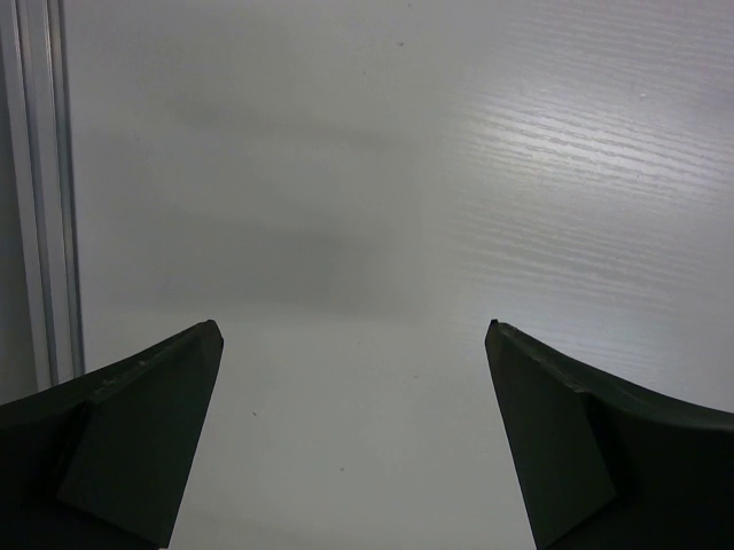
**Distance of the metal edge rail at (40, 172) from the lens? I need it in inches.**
It's roughly 9.5 inches from the lens.

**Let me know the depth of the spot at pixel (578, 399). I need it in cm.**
It's roughly 8.3 centimeters from the lens.

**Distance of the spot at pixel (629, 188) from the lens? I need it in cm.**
Estimated at 22.7 centimeters.

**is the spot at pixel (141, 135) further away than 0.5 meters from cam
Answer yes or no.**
No.

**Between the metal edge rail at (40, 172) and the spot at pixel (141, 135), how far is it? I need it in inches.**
It's about 2.6 inches.

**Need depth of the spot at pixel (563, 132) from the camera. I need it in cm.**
It's roughly 21.9 centimeters from the lens.

